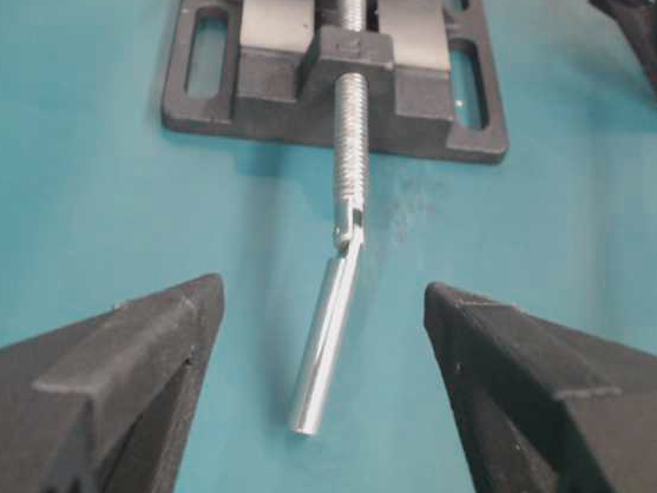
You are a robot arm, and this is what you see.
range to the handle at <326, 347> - 0.271m
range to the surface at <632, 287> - 0.344m
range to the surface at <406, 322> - 0.313m
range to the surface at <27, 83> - 0.350m
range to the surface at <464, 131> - 0.369m
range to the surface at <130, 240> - 0.312m
